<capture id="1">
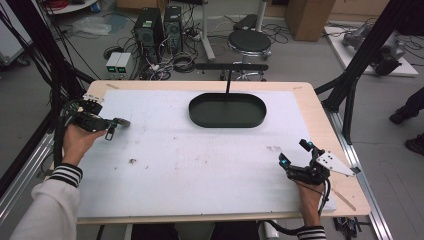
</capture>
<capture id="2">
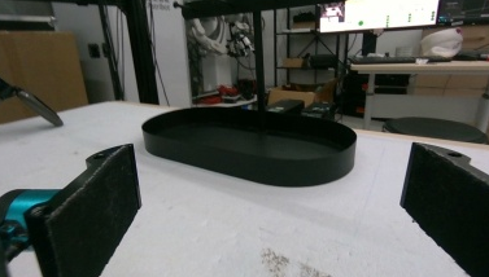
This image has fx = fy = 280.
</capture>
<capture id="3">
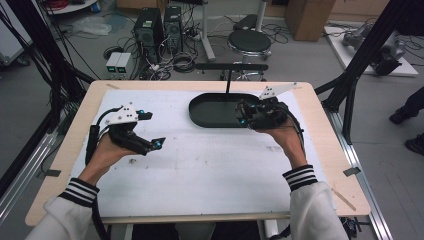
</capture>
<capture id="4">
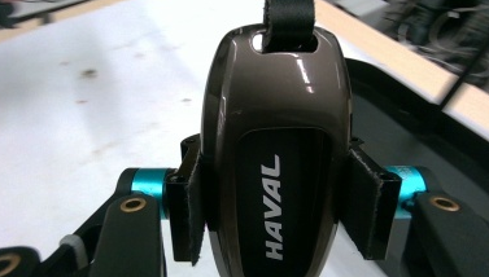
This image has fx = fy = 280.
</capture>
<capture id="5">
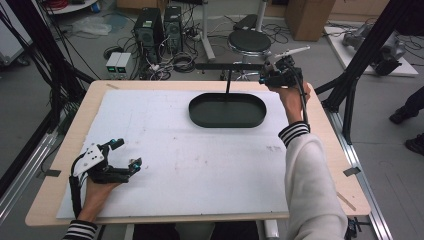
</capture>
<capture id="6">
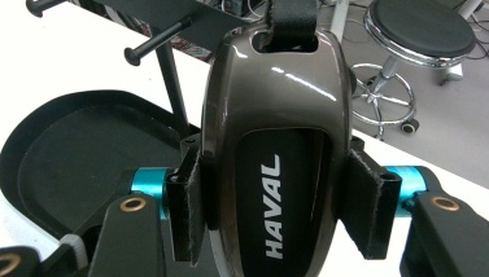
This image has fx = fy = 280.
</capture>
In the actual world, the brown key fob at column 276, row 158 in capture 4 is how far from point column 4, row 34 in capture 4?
2.0 feet
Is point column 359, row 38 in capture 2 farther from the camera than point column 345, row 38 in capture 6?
yes
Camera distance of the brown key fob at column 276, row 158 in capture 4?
0.3 feet
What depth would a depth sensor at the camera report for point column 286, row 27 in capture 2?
10.7 feet
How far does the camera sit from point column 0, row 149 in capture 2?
1.4 feet
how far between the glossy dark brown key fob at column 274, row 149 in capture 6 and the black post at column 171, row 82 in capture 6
0.5 feet
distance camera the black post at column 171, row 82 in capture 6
0.7 feet
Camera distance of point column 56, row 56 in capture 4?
1.4 feet
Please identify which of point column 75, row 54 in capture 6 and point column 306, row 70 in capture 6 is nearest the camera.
point column 306, row 70 in capture 6
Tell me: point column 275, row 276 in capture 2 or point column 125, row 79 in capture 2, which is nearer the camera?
point column 275, row 276 in capture 2
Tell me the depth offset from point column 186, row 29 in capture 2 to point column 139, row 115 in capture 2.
-7.6 feet
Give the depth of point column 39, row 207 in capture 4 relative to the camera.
0.9 feet
